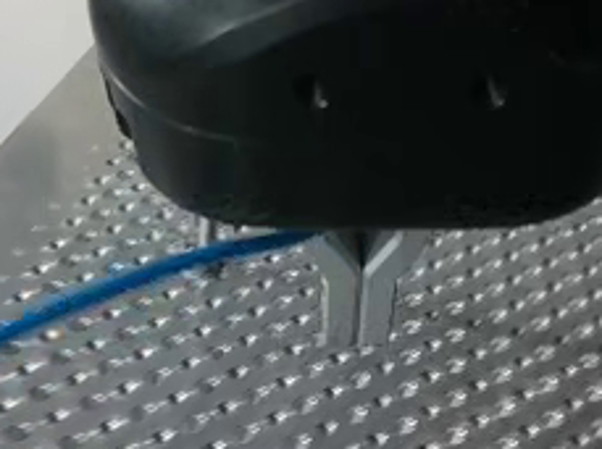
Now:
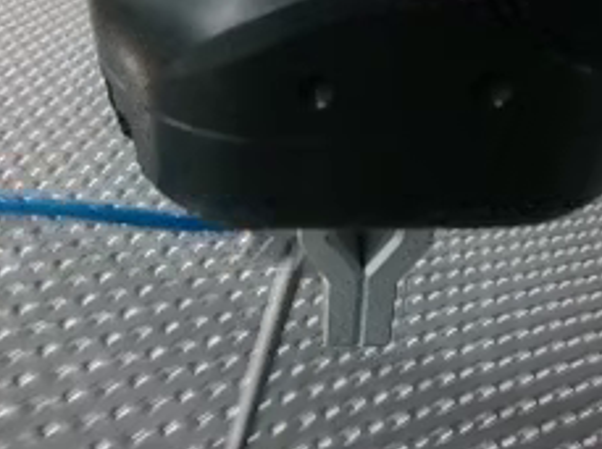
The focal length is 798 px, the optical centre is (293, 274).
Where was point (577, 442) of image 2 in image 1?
out of view
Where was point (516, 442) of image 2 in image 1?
out of view
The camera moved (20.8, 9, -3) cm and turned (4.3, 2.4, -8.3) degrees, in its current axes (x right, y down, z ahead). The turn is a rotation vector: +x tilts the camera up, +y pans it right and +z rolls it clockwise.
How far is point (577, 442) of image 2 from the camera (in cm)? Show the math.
Match in image 1: out of view, so can't triangulate
Depth by eye ≈ 37.1 cm
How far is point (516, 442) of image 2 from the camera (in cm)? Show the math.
Match in image 1: out of view, so can't triangulate
Depth by eye ≈ 36.0 cm
